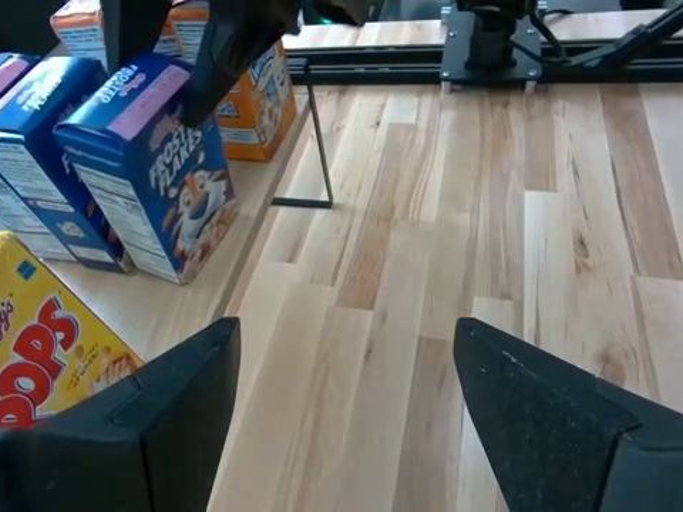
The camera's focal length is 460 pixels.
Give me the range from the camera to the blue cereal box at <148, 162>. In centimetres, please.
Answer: 24.0 cm.
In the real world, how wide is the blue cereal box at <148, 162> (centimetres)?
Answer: 8.0 cm.
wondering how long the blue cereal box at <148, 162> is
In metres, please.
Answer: 0.123 m.
